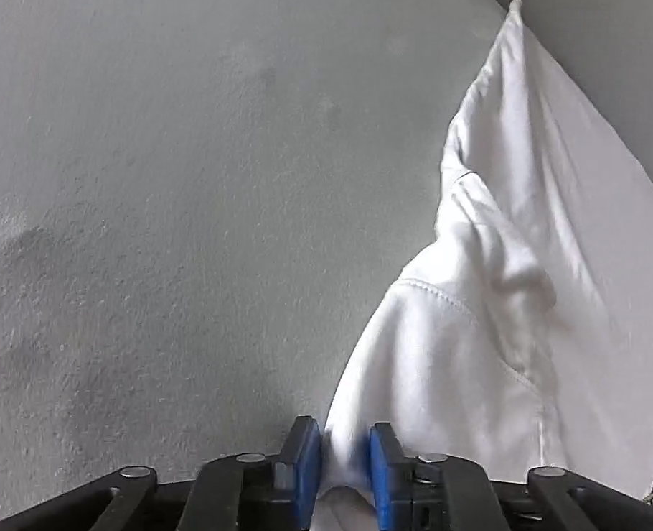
Check whether the grey sofa seat at 59,163 lies at a greater depth than the point at 323,261. Answer yes or no. No.
What is the true 3D distance from the point at 8,377 to the point at 464,210? Answer in a sentence. My estimate is 21.2 cm.
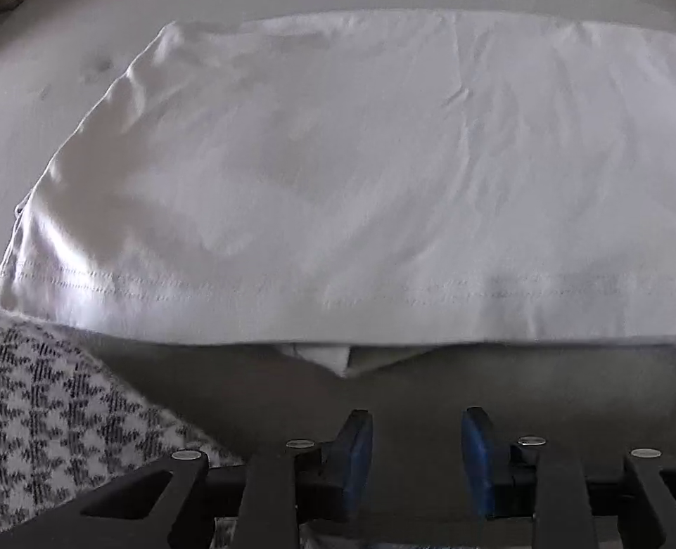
Check whether the point at 201,39 lies at a greater depth than the white garment at 415,166. Answer yes or no. Yes.
What is the true 3D distance from the point at 599,110 to the white garment at 415,166? Answer in a sentence. My estimate is 11.1 cm.
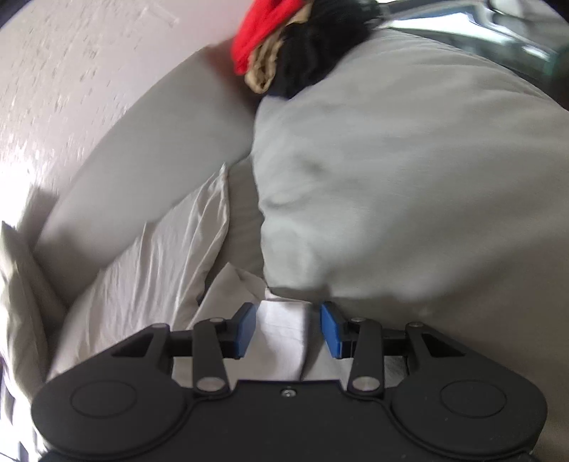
Check whether the shirt at 149,274 lies at a greater depth than the point at 398,321. Answer yes or no. Yes.
What is the true 3D distance from the shirt at 149,274 to the grey seat cushion at 409,185? Answer in a sentence. My estimate is 39.7 cm.
